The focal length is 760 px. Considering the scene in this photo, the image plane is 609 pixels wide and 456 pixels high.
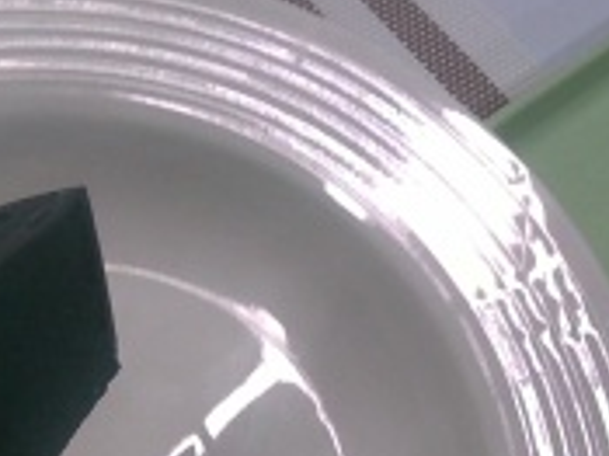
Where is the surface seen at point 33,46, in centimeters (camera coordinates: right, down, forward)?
(-4.9, -3.3, 15.5)

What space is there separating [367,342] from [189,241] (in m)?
0.042

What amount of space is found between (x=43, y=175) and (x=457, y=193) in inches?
3.20

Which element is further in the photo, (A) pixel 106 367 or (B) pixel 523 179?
(B) pixel 523 179

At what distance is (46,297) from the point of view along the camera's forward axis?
8.1 centimetres

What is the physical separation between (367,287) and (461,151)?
0.105 ft

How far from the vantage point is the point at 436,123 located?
0.146 m

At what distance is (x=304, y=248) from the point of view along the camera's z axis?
6.01 inches

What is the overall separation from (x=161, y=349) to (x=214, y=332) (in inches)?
0.42

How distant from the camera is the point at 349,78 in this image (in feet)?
0.492

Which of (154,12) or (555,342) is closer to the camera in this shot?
(555,342)

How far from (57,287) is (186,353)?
0.249 feet

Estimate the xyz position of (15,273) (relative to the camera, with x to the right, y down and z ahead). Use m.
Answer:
(-0.027, 0.004, 0.077)

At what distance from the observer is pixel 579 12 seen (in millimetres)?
202

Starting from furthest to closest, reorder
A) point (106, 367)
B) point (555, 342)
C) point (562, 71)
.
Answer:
point (562, 71), point (555, 342), point (106, 367)

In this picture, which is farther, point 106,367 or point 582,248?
point 582,248

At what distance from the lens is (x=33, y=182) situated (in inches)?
6.33

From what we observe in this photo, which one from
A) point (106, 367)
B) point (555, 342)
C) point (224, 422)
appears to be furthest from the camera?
point (224, 422)

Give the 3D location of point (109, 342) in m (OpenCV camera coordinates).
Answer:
(-0.022, 0.014, 0.093)

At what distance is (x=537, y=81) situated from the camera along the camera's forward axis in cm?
19.0

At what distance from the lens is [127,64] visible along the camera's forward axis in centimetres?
15.4

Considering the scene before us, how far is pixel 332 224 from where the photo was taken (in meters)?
0.149

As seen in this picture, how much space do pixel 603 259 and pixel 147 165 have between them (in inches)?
4.04
